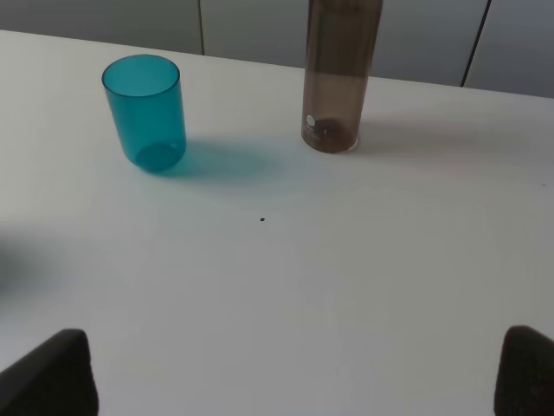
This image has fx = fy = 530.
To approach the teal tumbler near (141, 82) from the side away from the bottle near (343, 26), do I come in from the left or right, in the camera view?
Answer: Left.
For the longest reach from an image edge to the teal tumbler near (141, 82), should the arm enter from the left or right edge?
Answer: Right.
